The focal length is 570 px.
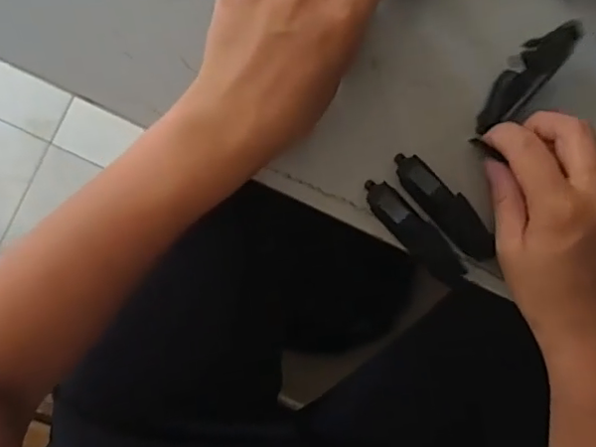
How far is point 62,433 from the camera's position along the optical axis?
1.529 feet

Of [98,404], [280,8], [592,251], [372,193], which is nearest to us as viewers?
[280,8]

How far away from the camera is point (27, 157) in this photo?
879 millimetres

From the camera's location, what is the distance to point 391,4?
346 mm

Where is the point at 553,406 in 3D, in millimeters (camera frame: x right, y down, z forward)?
(155, 111, 343)

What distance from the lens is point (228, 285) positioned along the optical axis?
0.495 metres

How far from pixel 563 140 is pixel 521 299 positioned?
92 millimetres

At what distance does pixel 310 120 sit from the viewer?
0.305 meters

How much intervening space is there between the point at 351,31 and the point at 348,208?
10.9 cm

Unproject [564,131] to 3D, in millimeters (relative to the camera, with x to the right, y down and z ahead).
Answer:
(146, -50, 311)

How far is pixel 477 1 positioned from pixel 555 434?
0.885 feet

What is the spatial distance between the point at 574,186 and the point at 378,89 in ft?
0.408

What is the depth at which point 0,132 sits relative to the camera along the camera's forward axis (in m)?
0.872

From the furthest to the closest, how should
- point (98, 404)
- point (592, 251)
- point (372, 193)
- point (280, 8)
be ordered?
point (98, 404), point (372, 193), point (592, 251), point (280, 8)

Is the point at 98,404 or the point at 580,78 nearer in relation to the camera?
the point at 580,78

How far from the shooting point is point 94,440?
44.9 cm

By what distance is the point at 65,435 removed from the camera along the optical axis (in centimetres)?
46.2

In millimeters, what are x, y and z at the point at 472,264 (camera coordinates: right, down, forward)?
(107, 25, 348)

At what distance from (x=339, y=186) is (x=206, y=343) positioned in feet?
0.684

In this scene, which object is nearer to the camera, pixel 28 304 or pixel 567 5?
pixel 28 304

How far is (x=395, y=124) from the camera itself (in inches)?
13.66

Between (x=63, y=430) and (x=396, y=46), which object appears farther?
(x=63, y=430)

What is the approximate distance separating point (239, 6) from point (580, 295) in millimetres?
234
